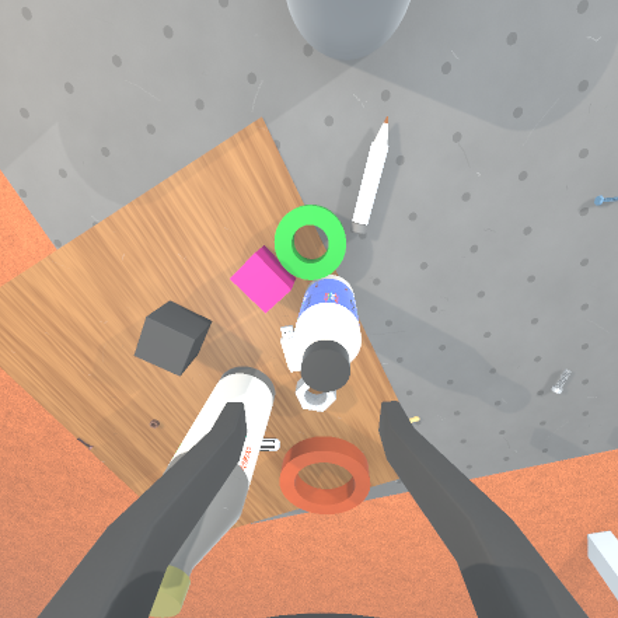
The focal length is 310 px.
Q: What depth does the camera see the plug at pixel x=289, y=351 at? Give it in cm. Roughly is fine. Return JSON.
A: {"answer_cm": 32}
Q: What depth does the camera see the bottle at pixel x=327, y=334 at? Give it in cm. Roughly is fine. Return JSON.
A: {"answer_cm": 20}
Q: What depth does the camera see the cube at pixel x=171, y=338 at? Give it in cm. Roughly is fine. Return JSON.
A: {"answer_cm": 29}
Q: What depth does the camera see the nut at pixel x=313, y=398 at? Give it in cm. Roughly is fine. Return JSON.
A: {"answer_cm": 34}
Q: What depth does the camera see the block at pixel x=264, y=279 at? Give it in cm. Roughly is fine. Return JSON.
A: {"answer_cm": 27}
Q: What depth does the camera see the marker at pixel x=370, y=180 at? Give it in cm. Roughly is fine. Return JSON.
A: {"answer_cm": 26}
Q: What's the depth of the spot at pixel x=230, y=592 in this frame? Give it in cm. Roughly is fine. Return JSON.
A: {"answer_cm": 185}
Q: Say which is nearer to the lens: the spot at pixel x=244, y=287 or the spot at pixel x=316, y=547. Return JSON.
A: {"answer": "spot at pixel x=244, y=287"}
